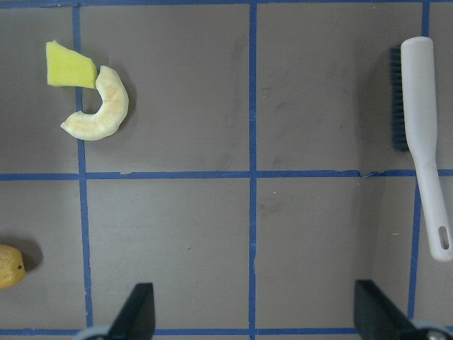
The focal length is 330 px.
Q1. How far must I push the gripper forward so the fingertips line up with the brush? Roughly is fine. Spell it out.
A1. Twenty-five centimetres.

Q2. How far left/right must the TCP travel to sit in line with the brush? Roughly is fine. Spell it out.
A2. Twenty-two centimetres right.

